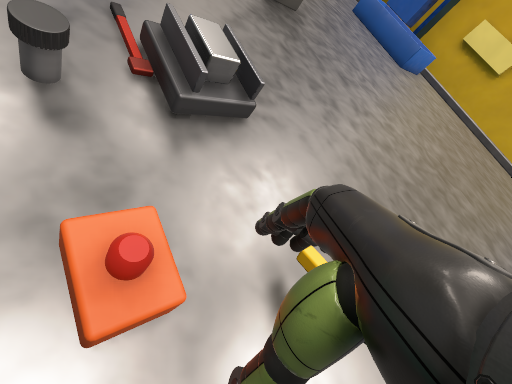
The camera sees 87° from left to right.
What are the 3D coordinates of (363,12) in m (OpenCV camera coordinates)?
(0.762, -1.272, 1.906)

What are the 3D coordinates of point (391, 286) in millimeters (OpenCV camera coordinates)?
(37, 26, 74)

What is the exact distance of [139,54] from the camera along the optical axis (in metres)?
0.436

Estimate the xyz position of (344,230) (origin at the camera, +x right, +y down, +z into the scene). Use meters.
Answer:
(0.034, 0.015, 0.103)

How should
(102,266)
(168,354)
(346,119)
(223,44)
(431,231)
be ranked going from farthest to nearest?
(346,119), (431,231), (223,44), (168,354), (102,266)

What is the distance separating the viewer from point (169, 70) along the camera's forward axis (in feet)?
1.350

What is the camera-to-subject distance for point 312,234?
124 millimetres

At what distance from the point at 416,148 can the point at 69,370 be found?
1143 mm

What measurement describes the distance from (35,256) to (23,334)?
0.205 feet

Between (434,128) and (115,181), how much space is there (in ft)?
5.016

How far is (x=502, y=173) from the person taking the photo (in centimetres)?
172.4

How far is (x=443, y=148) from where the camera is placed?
124.1 centimetres

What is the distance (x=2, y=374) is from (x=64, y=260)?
3.26 inches

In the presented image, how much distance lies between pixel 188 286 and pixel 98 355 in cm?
9.6

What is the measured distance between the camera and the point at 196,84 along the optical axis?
1.314ft

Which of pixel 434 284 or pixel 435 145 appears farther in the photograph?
pixel 435 145

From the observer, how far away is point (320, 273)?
0.097 meters

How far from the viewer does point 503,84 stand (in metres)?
3.514

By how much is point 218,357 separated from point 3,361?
17.1 cm

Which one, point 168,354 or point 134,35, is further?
point 134,35

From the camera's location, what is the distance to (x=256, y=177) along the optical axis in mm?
448

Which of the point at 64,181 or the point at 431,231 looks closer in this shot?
the point at 64,181

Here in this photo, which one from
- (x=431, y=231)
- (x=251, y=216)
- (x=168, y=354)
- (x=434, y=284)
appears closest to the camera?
(x=434, y=284)
